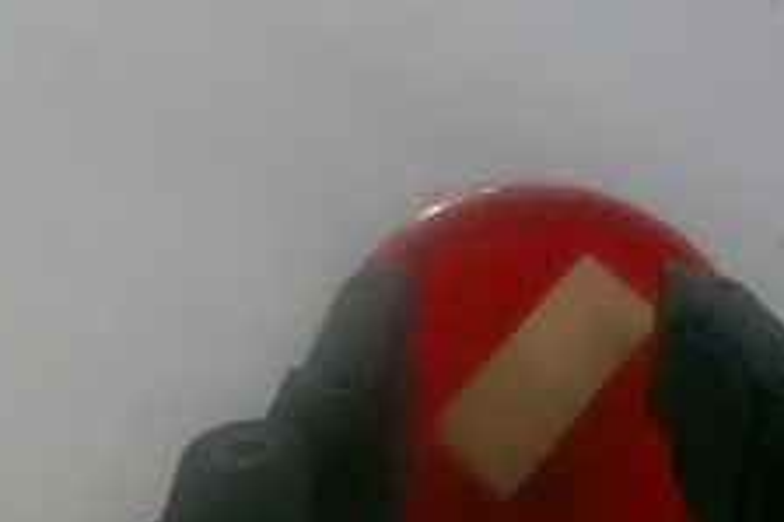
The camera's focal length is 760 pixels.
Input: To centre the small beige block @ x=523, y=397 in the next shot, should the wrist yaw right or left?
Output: right
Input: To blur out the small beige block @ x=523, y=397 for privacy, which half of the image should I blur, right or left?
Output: right
